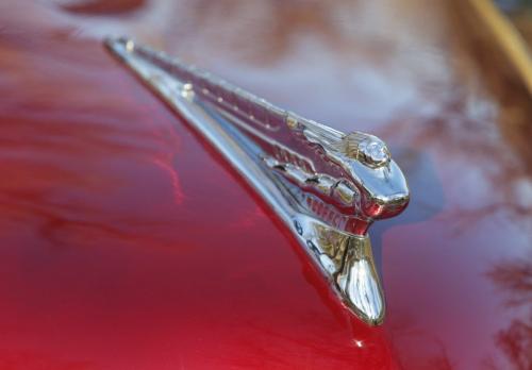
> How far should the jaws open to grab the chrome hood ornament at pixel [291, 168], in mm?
Around 69 millimetres across.
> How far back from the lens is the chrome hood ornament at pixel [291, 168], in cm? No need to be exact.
Depth: 85 centimetres.
